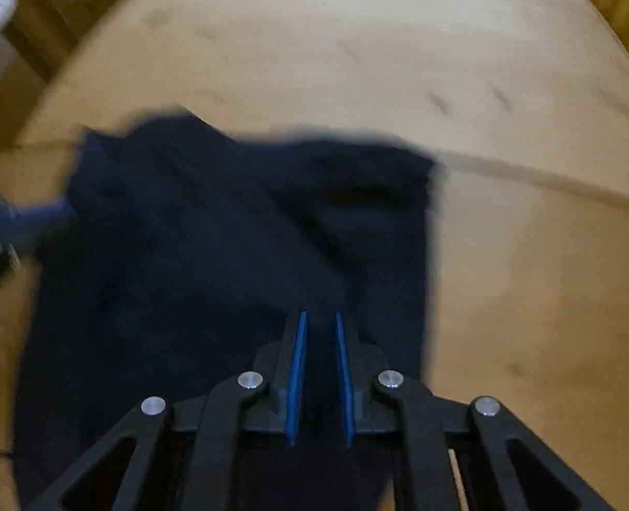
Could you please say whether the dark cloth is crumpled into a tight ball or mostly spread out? Mostly spread out
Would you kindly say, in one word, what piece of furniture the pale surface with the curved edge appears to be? Table
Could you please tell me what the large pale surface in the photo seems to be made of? Light-coloured wood
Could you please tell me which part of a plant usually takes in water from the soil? The roots
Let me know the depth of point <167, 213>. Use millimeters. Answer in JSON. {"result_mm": 182}
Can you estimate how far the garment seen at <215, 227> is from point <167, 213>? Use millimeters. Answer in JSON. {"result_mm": 35}
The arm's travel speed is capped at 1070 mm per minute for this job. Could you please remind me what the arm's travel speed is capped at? 1070 mm per minute
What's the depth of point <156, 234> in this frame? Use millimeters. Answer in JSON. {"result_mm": 179}
